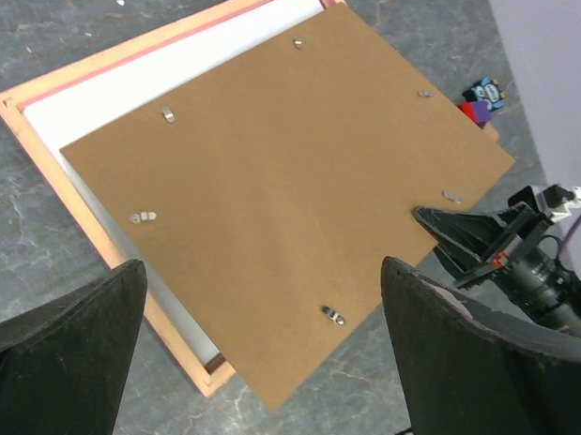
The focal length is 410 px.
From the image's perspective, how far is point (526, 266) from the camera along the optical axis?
40.4cm

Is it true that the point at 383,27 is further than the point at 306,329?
Yes

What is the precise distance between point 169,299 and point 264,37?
0.331 meters

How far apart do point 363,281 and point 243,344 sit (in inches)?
5.03

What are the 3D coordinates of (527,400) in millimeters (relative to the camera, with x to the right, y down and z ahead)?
(38, 30, 67)

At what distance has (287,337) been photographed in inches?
13.91

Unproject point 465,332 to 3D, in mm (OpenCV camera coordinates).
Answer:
(37, 24, 87)

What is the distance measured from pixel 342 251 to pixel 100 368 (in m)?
0.312

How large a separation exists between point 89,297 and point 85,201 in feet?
1.012

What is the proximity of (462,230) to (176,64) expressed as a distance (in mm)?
351

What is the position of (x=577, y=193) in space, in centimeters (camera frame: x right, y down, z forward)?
(31.1, -2.6, 45.6)

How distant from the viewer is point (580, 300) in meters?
0.391

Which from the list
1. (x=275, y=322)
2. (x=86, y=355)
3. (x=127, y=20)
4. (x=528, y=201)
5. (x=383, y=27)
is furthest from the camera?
(x=383, y=27)

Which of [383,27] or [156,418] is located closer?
[156,418]

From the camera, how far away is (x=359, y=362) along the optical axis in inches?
18.94

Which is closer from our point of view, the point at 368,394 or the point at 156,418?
the point at 156,418

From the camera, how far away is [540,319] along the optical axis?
412mm

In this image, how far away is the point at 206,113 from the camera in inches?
16.77

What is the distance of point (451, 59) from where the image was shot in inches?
25.87

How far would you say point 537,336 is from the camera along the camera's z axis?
0.264ft

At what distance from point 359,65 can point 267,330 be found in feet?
1.119

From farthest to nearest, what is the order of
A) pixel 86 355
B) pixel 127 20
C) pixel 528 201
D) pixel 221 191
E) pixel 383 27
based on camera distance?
pixel 383 27, pixel 528 201, pixel 127 20, pixel 221 191, pixel 86 355

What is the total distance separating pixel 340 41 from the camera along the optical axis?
1.686ft
